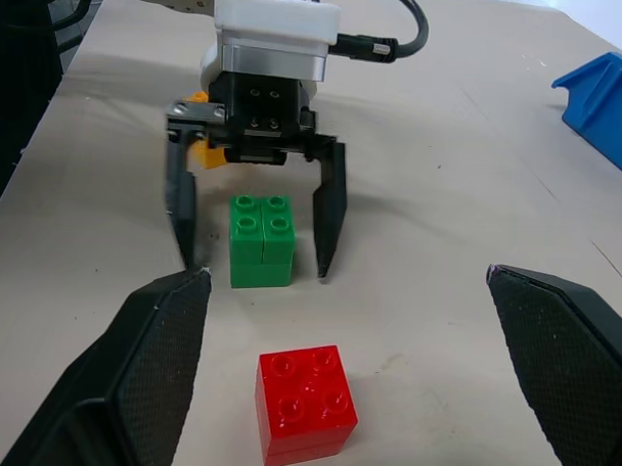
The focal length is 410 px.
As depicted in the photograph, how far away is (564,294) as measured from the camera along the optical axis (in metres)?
0.07

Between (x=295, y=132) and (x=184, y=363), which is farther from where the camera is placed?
(x=295, y=132)

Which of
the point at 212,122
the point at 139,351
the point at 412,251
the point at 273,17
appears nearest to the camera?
the point at 139,351

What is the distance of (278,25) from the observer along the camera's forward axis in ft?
0.50

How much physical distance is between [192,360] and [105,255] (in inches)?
6.06

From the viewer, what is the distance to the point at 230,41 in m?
0.15

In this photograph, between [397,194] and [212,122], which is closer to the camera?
[212,122]

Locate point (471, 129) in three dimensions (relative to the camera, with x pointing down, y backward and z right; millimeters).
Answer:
(-99, -387, 152)

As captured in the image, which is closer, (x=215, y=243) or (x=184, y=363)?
(x=184, y=363)

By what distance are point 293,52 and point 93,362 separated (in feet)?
0.45

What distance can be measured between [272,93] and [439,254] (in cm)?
14.1

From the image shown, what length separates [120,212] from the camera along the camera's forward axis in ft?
0.78

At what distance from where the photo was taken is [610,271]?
0.28m

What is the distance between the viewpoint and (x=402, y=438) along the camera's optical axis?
0.18 meters

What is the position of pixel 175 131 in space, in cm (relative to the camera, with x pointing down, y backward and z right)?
(-5.2, -20.6, -6.8)

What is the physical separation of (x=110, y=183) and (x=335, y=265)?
5.80 inches

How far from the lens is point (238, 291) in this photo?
0.22 m

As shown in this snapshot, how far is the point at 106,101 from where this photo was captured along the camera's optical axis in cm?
31.4

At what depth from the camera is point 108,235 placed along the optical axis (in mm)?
225

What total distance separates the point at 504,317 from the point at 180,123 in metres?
0.17

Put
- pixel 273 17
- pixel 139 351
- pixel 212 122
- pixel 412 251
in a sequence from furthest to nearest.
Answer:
1. pixel 412 251
2. pixel 212 122
3. pixel 273 17
4. pixel 139 351

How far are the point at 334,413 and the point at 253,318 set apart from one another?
77 millimetres

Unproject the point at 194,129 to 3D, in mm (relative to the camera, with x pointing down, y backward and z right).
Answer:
(-53, -206, -59)
